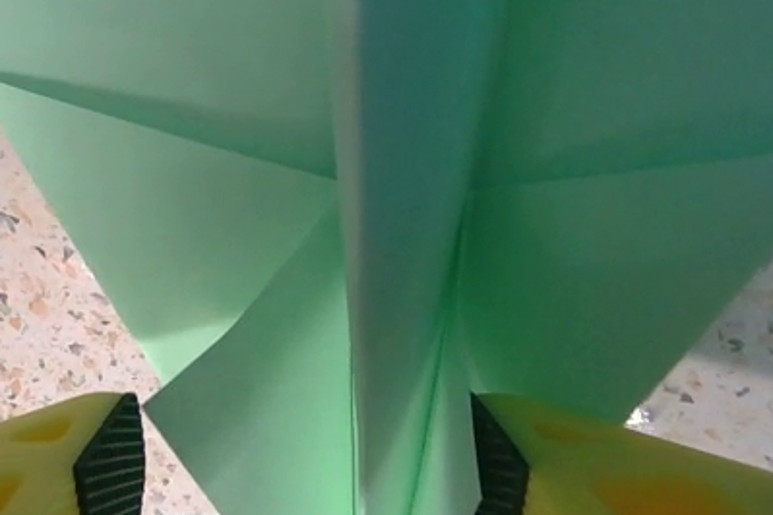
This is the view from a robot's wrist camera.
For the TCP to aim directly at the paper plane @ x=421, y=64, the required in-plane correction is 1.5 centimetres right and 4.1 centimetres up.
